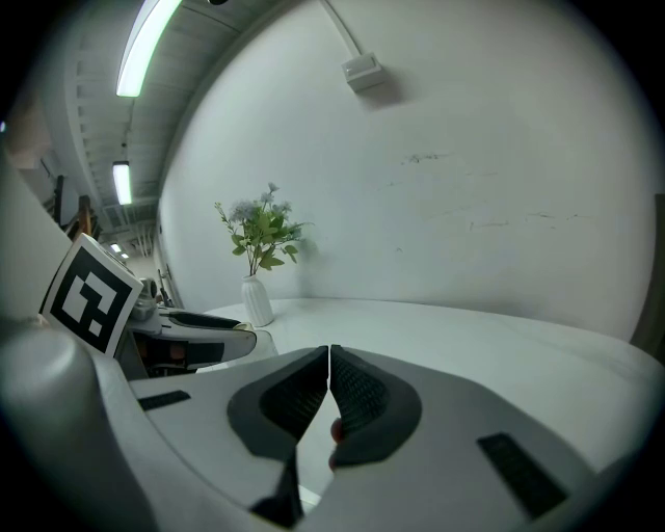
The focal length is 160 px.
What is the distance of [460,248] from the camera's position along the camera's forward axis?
0.853 ft

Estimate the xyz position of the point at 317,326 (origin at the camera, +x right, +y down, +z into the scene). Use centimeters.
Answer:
(-3.0, 12.4, 31.5)

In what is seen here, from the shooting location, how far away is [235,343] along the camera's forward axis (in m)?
0.125

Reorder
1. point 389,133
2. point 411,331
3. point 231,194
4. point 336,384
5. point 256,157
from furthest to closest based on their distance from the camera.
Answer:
point 231,194 → point 256,157 → point 389,133 → point 411,331 → point 336,384

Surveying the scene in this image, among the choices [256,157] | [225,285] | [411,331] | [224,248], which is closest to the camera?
[411,331]

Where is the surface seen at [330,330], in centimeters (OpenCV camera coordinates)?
(-0.1, 12.4, 29.3)

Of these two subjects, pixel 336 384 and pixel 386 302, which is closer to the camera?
pixel 336 384

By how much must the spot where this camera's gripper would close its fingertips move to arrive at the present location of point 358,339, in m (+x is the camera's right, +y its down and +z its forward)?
(0.054, 0.071, 0.148)

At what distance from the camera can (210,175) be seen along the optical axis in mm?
635

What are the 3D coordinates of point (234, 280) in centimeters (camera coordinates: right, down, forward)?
(-49.1, 6.4, 71.8)

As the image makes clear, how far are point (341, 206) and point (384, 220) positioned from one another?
0.360 ft

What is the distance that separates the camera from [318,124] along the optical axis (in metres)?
0.325

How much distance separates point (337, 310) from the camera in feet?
1.210

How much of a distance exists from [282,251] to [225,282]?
1.832 feet

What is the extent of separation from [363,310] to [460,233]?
26.2 cm

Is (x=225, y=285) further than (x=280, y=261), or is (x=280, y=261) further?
(x=225, y=285)

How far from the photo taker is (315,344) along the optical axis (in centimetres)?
26.1

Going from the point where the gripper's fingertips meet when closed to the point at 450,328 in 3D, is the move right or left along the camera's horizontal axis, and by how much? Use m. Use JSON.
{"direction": "right", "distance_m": 0.206}

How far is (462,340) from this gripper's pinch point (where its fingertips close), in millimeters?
228

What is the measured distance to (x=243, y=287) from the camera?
0.332 metres

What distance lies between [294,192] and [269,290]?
36.8 cm

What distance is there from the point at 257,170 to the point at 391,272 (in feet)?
1.759

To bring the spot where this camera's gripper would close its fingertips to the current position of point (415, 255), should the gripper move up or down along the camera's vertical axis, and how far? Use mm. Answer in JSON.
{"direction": "up", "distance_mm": 79}

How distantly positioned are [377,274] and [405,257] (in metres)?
0.077

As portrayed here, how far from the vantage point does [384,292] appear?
362mm

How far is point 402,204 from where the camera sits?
0.296 metres
